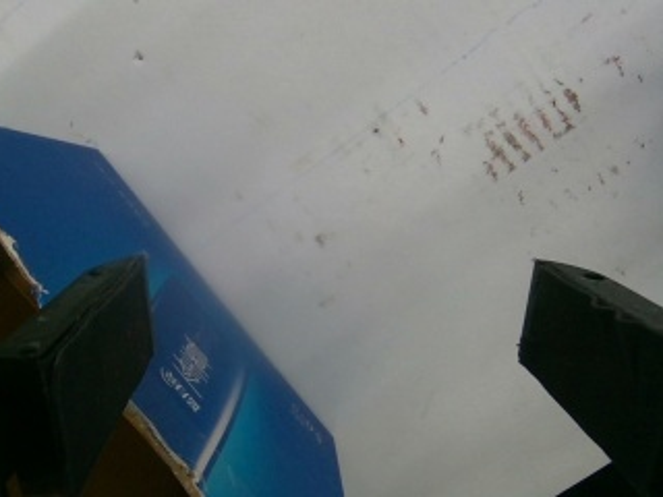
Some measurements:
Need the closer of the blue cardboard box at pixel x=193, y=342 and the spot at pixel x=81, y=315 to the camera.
The spot at pixel x=81, y=315
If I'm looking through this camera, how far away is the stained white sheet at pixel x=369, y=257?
0.296 m
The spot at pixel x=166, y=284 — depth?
0.215 m
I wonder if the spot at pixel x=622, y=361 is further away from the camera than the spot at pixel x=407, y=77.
No
